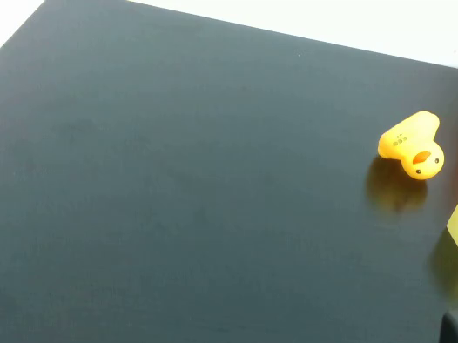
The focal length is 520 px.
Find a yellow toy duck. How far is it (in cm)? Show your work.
Pixel: (407, 143)
Opposite edges: (402, 165), (436, 116)
Size in pixels = √((436 − 402)² + (165 − 116)²) = 60 px
Physical size ≈ 4.5 cm
Distance from the camera = focal length × physical size / size in pixels = 520 × 4.5 / 60 = 39.0 cm
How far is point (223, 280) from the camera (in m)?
0.291
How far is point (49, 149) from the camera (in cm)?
34.7
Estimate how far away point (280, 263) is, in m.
0.310
